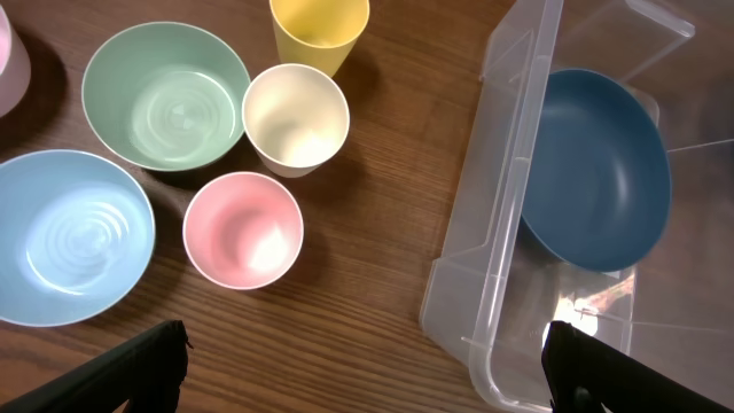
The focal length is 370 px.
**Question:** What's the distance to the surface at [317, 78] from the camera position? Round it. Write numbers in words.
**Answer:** twenty-eight centimetres

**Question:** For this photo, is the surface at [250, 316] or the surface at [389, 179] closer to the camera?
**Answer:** the surface at [250, 316]

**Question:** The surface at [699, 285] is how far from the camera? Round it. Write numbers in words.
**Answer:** thirty-six centimetres

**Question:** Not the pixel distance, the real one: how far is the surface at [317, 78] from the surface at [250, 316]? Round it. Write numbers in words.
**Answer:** twenty centimetres

